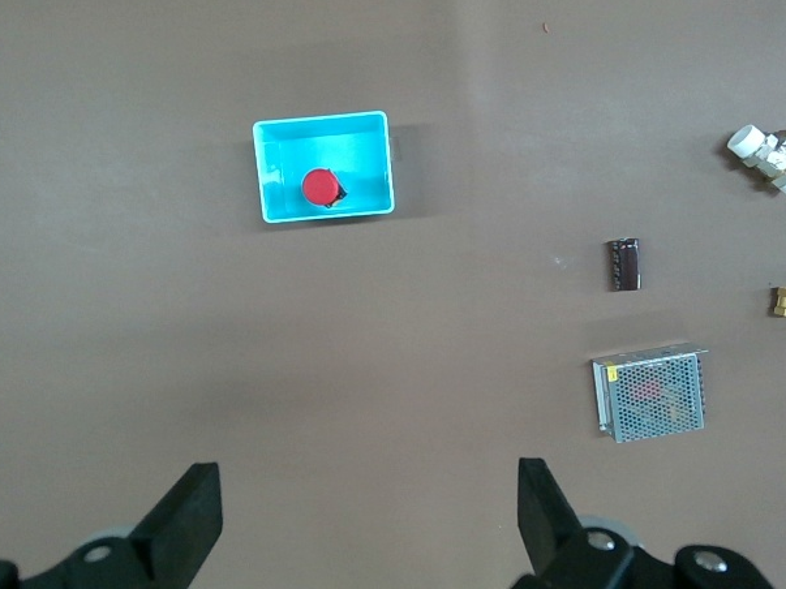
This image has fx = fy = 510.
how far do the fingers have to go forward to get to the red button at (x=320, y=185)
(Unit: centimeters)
38.5 centimeters.
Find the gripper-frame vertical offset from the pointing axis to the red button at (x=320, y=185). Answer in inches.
Up by 5.2 inches.
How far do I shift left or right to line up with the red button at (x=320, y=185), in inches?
Left by 3.1 inches.
